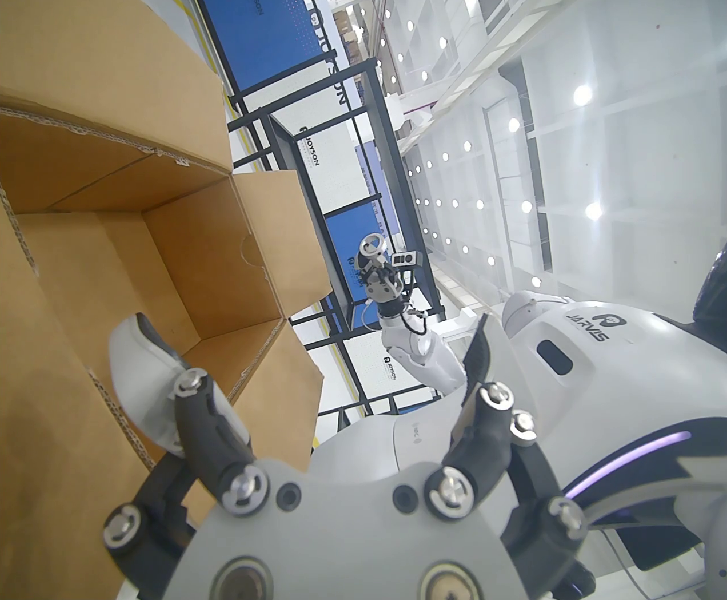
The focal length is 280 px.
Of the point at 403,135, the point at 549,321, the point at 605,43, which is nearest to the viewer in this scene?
the point at 549,321

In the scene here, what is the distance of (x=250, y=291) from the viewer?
0.42m

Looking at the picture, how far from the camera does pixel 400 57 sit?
5366mm

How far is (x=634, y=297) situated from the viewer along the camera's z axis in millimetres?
4259

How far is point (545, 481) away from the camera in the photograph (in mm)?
73

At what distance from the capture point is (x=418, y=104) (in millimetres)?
5531

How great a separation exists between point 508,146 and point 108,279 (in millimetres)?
6339

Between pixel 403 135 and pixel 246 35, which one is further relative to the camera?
pixel 403 135

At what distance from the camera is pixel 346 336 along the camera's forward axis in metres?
1.00

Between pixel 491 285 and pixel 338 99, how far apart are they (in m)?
5.22

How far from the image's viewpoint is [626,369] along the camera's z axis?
289 millimetres

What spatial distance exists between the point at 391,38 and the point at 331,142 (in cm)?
431.5

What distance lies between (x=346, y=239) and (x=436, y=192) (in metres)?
4.74

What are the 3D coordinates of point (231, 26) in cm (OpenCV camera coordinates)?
(-122.5, -257.2, 234.9)

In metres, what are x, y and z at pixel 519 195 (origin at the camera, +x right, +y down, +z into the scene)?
(2.971, -1.983, 5.309)

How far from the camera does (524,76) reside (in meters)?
4.46

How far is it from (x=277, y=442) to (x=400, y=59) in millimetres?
7179

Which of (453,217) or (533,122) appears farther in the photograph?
(453,217)

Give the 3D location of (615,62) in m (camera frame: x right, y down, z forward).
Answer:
(3.518, -3.300, 3.550)

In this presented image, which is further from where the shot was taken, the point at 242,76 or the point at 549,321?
the point at 242,76

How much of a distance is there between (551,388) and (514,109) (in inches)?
240.49

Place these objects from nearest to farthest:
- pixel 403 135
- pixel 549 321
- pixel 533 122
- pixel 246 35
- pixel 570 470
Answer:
pixel 570 470 → pixel 549 321 → pixel 246 35 → pixel 533 122 → pixel 403 135

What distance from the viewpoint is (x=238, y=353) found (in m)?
0.34
